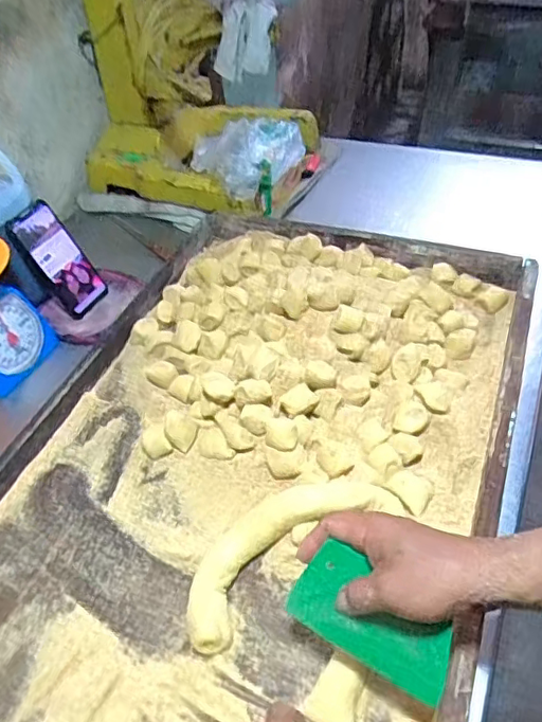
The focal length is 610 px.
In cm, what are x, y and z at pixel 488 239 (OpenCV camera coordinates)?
(45.7, -25.5, 127.9)

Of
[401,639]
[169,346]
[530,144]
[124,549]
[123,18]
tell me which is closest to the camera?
[401,639]

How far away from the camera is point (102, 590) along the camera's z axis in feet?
1.968

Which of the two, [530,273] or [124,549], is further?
[530,273]

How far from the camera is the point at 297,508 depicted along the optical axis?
1.975 feet

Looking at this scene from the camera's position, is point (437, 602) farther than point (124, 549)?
No

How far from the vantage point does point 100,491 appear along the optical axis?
68.3cm

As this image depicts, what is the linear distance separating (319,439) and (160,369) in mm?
244

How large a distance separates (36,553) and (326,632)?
0.326 meters

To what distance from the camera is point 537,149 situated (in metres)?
1.967

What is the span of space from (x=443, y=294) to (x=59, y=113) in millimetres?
768

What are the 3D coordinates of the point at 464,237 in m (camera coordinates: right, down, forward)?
(0.410, -0.262, 1.291)

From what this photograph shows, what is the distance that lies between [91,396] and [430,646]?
517mm

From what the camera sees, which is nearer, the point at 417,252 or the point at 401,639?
the point at 401,639

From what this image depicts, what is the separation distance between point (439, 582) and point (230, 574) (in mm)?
227

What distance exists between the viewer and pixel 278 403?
0.689 m

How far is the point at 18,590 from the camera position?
60.6cm

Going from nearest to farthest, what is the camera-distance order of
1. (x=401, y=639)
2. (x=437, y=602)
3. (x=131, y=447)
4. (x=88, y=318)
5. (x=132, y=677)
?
(x=437, y=602) < (x=401, y=639) < (x=132, y=677) < (x=131, y=447) < (x=88, y=318)

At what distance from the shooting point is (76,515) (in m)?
0.664

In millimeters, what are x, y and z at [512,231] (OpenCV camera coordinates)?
(499, -268, 1256)

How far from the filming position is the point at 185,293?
0.883 m

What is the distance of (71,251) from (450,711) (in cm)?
75.7

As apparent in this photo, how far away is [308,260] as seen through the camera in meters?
0.903
